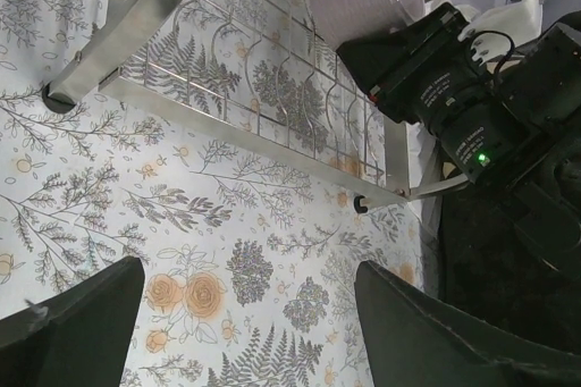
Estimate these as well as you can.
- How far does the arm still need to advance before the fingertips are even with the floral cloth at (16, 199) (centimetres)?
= 11.3
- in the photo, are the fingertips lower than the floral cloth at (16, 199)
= yes
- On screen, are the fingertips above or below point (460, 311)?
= above
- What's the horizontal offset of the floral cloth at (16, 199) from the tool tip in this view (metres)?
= left by 0.154
